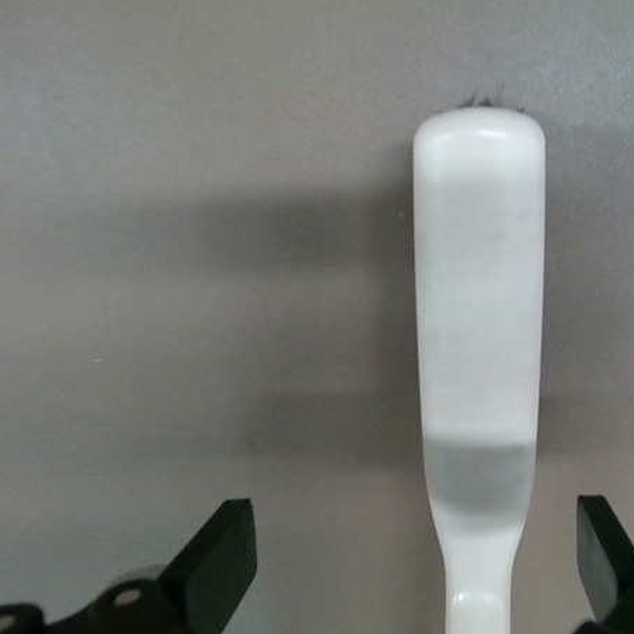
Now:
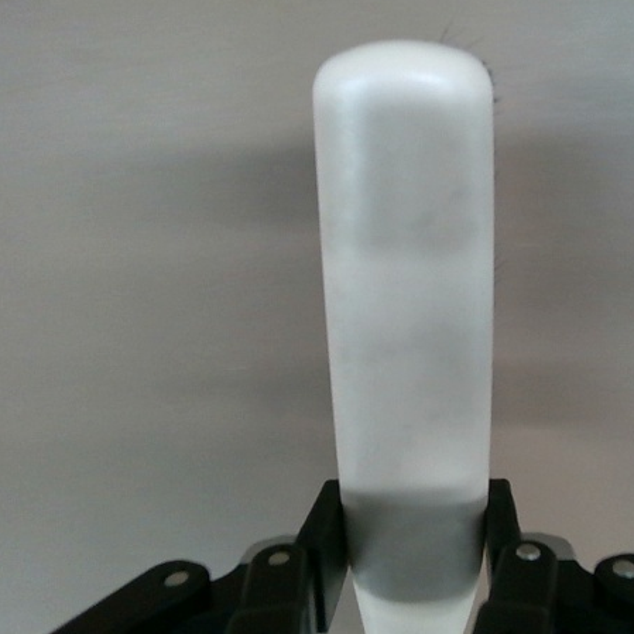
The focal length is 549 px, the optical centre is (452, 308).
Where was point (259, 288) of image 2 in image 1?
[124, 270]
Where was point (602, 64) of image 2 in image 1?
[461, 28]
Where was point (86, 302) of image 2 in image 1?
out of view
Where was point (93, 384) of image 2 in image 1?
out of view
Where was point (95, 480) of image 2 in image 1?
out of view
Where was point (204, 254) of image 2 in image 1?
[63, 235]
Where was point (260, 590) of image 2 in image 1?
on the gripper
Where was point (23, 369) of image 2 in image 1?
out of view
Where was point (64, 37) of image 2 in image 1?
out of view
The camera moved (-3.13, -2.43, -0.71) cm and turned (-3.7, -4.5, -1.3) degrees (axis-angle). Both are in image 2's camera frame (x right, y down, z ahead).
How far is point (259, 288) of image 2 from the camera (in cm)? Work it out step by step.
Match in image 1: (124, 270)
Lens distortion: small
Corrected for the turn = (124, 270) rotated by (3.7, 4.5, 1.3) degrees = (179, 230)
Disparity in x = 179 - 259 = -80 px
Pixels from centre = 179 - 452 = -273 px
Depth = (focal length * move right - pixels from centre * move ahead) / disparity = (549 * (-3.13) - (-273) * (-0.71)) / (-80) = (-1718.37 - 193.83) / (-80) = -1912.2 / (-80) = 23.9 cm
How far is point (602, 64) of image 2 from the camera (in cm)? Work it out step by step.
Match in image 1: (461, 28)
Lens distortion: small
Corrected for the turn = (461, 28) rotated by (3.7, 4.5, 1.3) degrees = (512, -19)
Disparity in x = 512 - 602 = -90 px
Pixels from centre = 512 - 452 = 60 px
Depth = (focal length * move right - pixels from centre * move ahead) / disparity = (549 * (-3.13) - 60 * (-0.71)) / (-90) = (-1718.37 - (-42.6)) / (-90) = -1675.77 / (-90) = 18.6 cm
